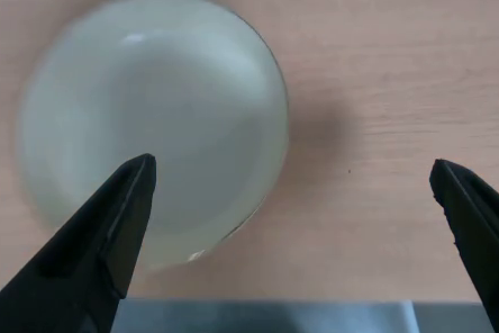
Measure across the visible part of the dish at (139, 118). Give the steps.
True span ≈ 15.2 cm
Edge pixels: (32, 74), (276, 176)
Span in the image = √((276 − 32)² + (176 − 74)²) = 264 px
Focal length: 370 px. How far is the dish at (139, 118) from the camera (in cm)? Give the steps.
Distance = focal length × true span ÷ span in the image = 370 × 15.2 ÷ 264 = 21.3 cm
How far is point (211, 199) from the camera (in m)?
0.19
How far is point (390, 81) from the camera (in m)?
0.20
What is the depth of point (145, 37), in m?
0.21
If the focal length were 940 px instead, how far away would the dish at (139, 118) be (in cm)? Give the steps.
Distance = focal length × true span ÷ span in the image = 940 × 15.2 ÷ 264 = 54.1 cm
